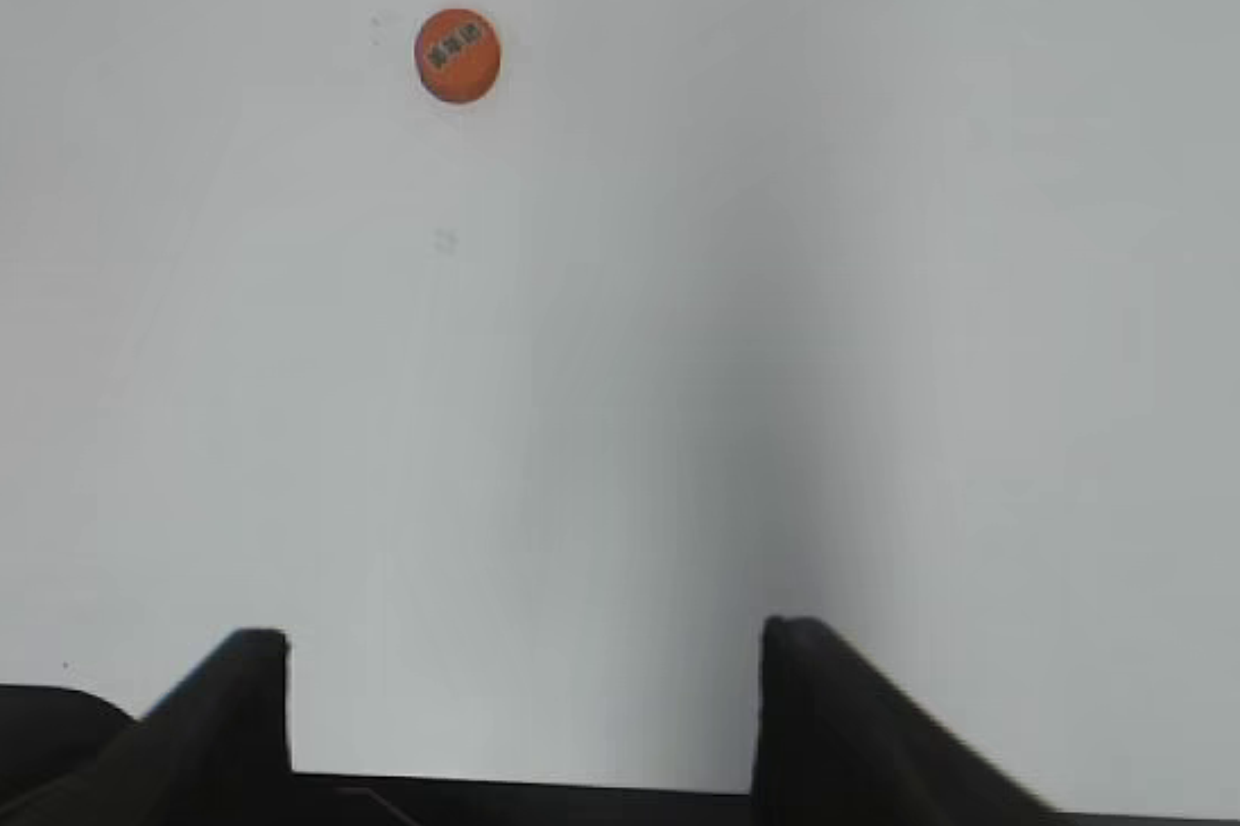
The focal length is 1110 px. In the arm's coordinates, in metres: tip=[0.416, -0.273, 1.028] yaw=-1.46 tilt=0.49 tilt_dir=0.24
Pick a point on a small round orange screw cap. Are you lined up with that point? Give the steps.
Small round orange screw cap: at (458, 50)
Where the gripper would land: (565, 593)
Gap right in the picture ≈ -0.033 m
Gap up in the picture ≈ 0.181 m
Picture right, in the arm's axes = (cos(yaw), sin(yaw)) = (cos(-1.46), sin(-1.46)) = (0.111, -0.994)
Picture up, in the arm's axes = (-sin(yaw), cos(yaw)) = (0.994, 0.111)
Move = gap right · picture right + gap up · picture up = -0.033 · (0.111, -0.994) + 0.181 · (0.994, 0.111) = (0.176, 0.053) m
New position = tip + move = (0.416, -0.273) + (0.176, 0.053) = (0.592, -0.220) m
Length of the move = √(0.176² + 0.053²) = 0.184 m
Lined up (within 0.02 m)? 0.184 ≥ 0.02, so no
